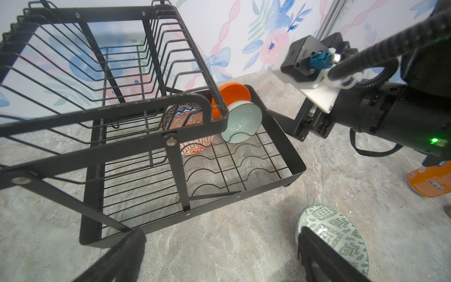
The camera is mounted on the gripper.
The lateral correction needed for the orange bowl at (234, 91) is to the right.
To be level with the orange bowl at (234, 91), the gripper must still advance 36.3 cm.
